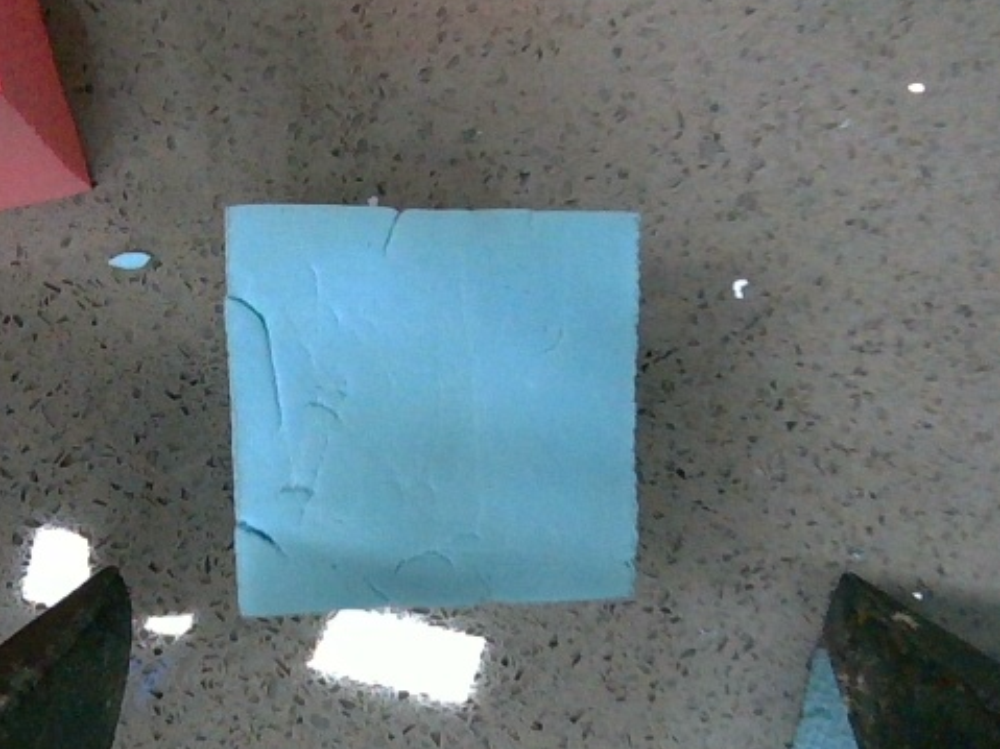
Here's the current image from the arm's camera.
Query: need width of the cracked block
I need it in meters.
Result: Roughly 0.061m
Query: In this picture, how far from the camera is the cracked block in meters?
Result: Roughly 0.123m
